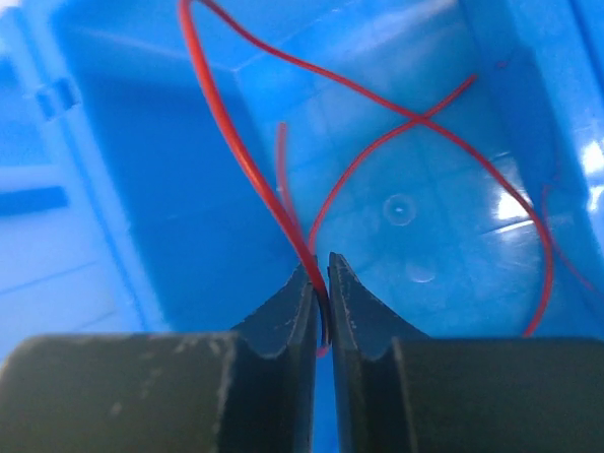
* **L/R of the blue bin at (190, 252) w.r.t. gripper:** left
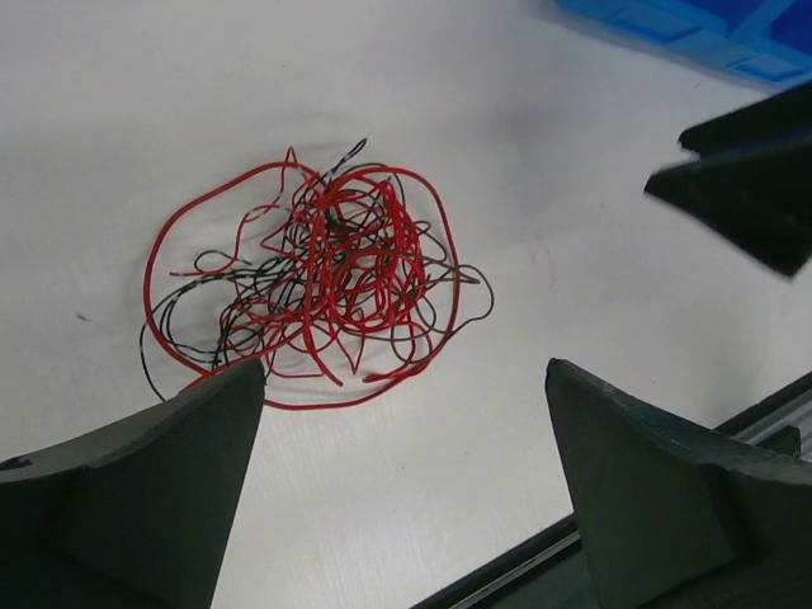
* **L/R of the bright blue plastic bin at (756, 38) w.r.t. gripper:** right
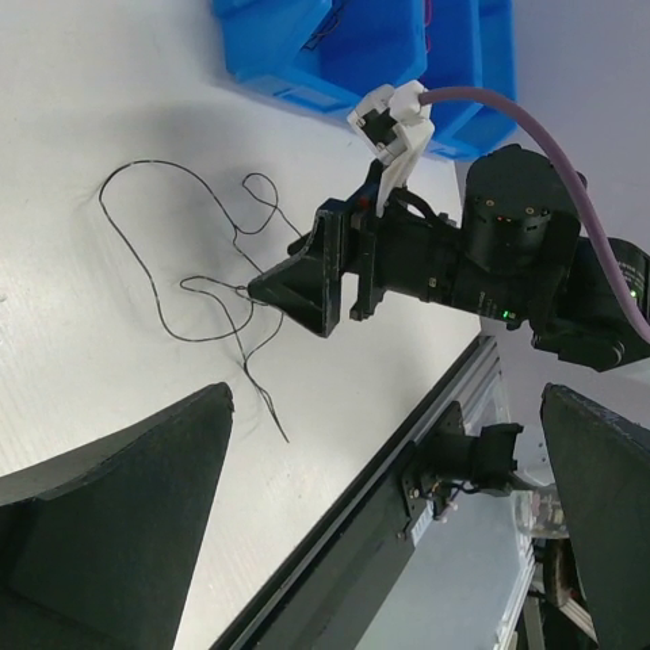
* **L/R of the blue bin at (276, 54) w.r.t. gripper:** left
